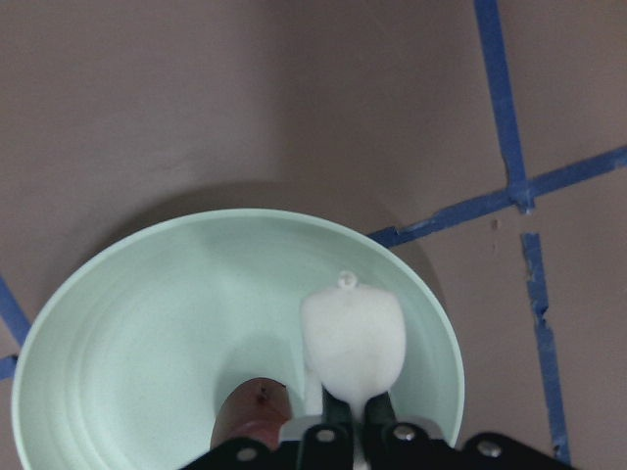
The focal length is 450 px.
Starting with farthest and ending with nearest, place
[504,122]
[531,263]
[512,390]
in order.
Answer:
[512,390], [531,263], [504,122]

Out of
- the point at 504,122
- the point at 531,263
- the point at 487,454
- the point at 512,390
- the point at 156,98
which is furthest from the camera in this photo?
the point at 512,390

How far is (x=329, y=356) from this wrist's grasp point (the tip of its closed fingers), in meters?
0.03

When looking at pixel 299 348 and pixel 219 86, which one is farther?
pixel 299 348

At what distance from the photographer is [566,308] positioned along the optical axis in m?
0.26

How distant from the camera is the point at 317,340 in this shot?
140 mm

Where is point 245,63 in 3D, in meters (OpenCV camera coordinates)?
(-0.032, -0.075, 0.200)

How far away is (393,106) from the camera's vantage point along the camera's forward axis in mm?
213

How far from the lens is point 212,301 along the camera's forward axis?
0.705ft

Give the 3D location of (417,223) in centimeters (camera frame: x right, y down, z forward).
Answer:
(5.1, -0.5, 23.0)

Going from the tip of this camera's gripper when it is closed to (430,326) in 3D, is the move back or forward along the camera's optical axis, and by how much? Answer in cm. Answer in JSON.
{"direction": "forward", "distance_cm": 5.8}

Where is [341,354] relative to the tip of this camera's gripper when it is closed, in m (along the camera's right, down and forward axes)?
(-0.005, -0.022, -0.022)

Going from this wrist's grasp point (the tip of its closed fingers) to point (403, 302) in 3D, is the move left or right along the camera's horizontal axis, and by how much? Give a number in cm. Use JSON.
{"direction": "right", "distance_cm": 2.9}

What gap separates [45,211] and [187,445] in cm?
13.4

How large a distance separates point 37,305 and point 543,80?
268mm

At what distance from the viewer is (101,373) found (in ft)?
0.70

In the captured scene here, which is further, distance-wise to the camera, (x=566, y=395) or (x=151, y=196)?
(x=566, y=395)

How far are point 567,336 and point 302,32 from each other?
22.0 cm

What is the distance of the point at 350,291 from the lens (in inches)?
5.64

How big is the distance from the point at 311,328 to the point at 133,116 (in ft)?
0.42

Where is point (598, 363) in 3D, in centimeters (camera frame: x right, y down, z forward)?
(16.7, 7.7, 26.9)

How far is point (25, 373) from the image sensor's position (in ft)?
0.64

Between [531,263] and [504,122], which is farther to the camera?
[531,263]

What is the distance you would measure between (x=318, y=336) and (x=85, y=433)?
15.0cm

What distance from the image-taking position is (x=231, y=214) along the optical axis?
192mm

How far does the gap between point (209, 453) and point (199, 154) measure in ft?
0.45

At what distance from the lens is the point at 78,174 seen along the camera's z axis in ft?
0.67
